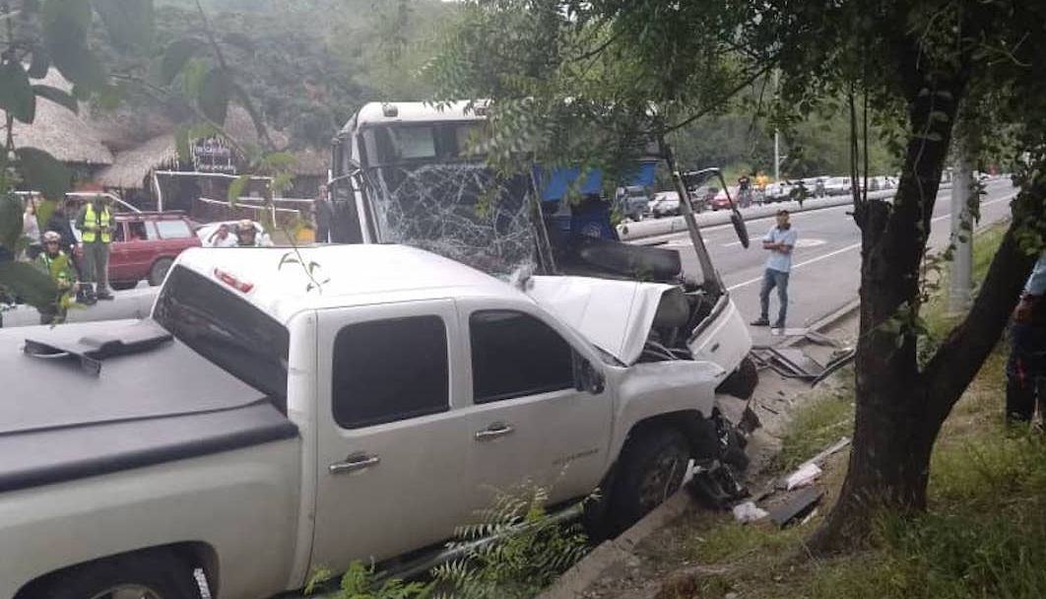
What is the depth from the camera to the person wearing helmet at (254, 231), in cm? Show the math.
Edge pixels: (236, 242), (272, 242)
Real size parallel to the image plane ≈ 36.1 cm
Size in pixels = 272 − 236 = 36 px
Focal length ≈ 910 px
Distance = focal length × real size / size in pixels = 910 × 36.1 / 36 = 912.5 cm
